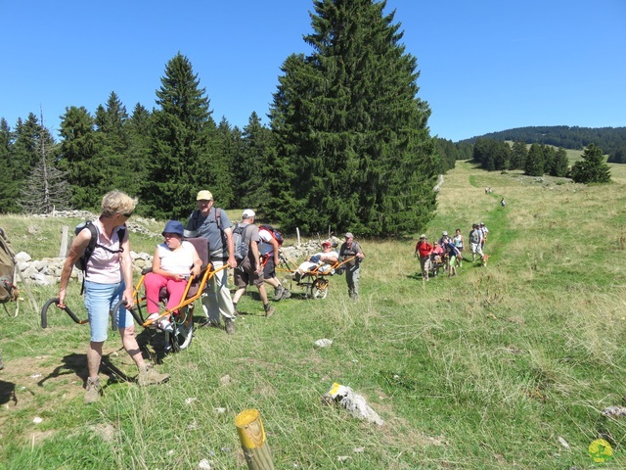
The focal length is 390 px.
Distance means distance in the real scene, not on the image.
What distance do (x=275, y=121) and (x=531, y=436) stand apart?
31.3 metres

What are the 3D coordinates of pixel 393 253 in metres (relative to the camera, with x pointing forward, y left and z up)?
(20.05, -4.19, -0.94)

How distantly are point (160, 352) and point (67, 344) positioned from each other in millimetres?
1388

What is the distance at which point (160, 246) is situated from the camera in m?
5.14

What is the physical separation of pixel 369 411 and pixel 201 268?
305 centimetres

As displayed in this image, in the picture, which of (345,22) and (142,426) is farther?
(345,22)

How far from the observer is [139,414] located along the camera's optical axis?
343 cm

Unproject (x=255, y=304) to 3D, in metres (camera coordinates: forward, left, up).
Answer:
(8.90, 1.32, -1.59)

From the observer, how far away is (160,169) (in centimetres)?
3161

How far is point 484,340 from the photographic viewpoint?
5.47 m

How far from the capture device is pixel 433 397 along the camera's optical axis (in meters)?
4.14

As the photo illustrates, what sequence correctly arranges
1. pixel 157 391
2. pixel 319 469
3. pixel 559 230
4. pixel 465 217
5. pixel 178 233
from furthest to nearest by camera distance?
pixel 465 217
pixel 559 230
pixel 178 233
pixel 157 391
pixel 319 469

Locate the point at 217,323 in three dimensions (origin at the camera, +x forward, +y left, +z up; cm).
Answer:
(653, 161, -150)

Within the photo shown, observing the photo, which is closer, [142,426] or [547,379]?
[142,426]

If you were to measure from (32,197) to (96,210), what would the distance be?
548 cm

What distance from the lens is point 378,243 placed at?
2252 cm

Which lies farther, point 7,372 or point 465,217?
point 465,217

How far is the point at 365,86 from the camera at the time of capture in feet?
72.2

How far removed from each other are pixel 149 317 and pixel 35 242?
14.6 m

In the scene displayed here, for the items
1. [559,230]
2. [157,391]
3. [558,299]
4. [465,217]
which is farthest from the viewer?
[465,217]

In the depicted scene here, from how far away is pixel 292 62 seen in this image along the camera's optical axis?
32438 millimetres

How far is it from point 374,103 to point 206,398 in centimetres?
2120

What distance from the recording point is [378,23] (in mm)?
23141
